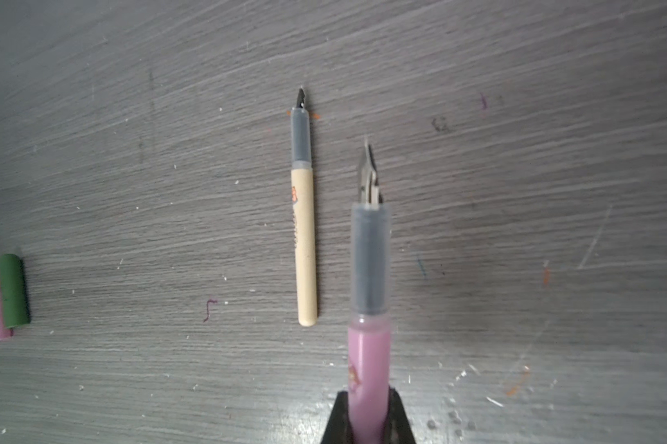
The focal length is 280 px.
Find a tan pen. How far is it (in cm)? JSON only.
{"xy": [304, 237], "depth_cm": 14.7}
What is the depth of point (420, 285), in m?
0.140
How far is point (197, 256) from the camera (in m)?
0.183
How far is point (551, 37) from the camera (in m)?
0.125
